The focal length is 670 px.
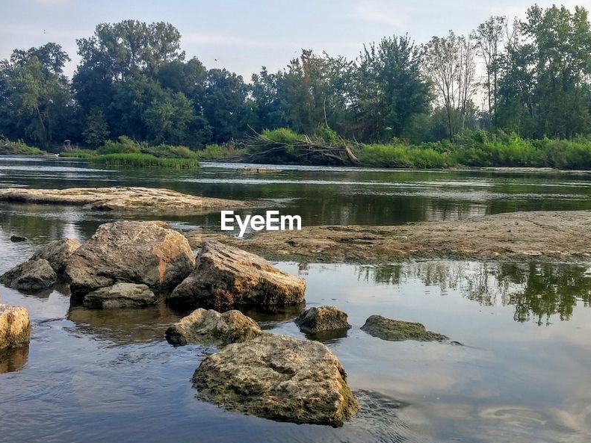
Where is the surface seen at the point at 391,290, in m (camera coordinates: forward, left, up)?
(7.93, -1.15, -0.82)

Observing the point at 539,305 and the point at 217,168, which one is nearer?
the point at 539,305

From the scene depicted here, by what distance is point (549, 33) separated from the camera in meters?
60.6

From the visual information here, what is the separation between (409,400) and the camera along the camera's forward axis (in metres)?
4.55

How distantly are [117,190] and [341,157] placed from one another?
35169 mm

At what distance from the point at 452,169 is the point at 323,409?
152 ft

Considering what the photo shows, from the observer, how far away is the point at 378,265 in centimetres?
946

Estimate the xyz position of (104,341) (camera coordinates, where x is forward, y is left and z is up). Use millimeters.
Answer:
(5968, 1645, -1043)

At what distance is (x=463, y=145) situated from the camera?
54857 millimetres

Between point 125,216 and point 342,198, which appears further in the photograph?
point 342,198

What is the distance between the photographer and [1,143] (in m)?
82.7

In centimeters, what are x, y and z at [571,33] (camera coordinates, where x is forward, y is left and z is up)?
(5994, -2533, 1721)

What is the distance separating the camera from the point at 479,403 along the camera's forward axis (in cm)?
447

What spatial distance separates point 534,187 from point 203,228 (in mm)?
18376

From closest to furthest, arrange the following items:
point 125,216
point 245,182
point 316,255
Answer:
1. point 316,255
2. point 125,216
3. point 245,182

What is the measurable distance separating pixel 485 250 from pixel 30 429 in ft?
25.0

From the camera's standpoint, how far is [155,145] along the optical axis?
80356mm

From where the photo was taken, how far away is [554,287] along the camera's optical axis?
7.95 metres

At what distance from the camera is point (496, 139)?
54.3 meters

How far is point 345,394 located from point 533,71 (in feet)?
213

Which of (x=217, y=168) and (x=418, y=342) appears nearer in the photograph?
(x=418, y=342)

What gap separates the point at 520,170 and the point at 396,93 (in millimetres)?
23579

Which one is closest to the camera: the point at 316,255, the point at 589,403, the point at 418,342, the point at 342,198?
the point at 589,403
